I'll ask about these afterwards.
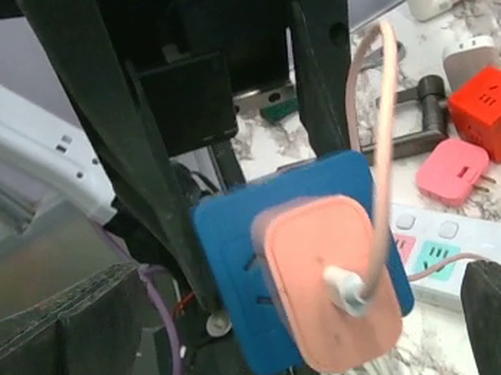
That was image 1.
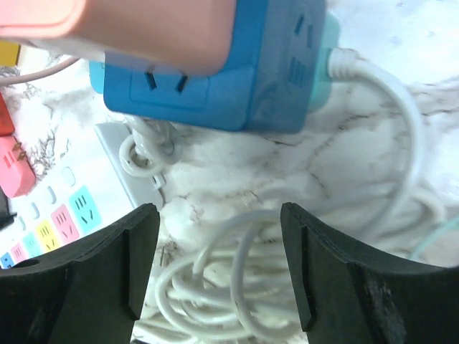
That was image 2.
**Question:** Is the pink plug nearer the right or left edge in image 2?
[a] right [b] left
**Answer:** b

